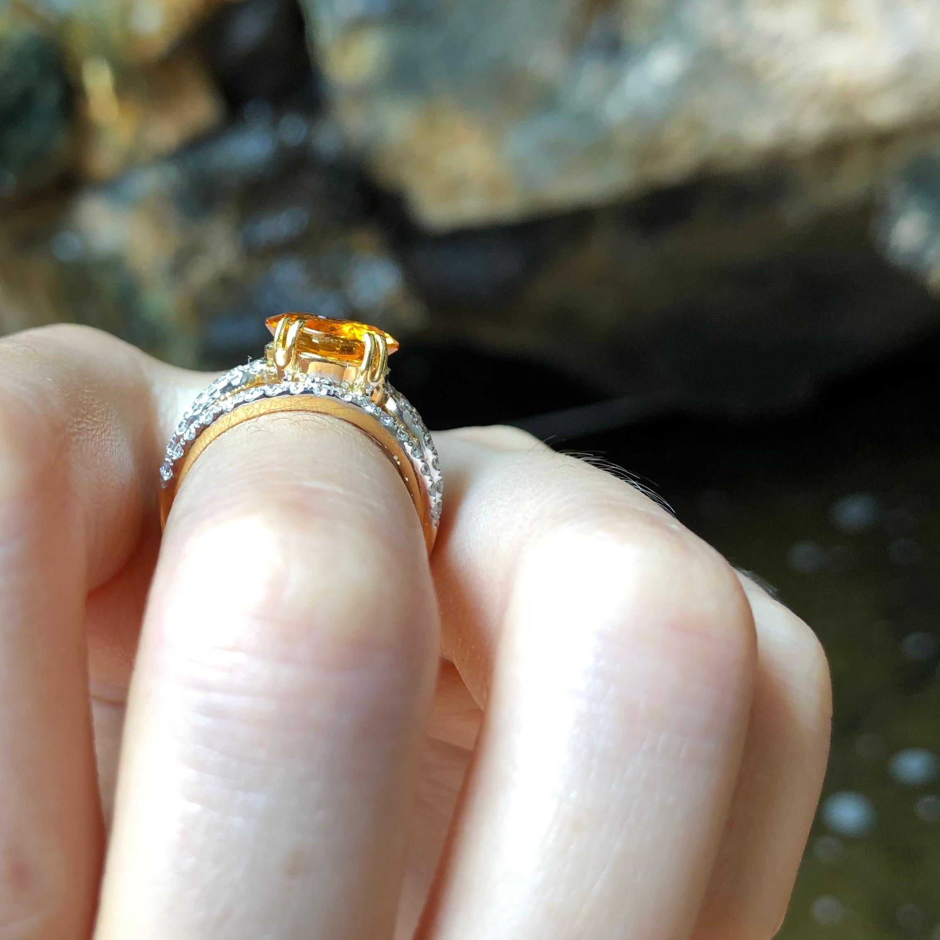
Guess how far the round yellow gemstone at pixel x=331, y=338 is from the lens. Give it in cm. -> 10.7 centimetres
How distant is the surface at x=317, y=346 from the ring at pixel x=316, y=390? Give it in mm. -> 7 millimetres
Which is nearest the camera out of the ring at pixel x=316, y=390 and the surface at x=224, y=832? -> the surface at x=224, y=832
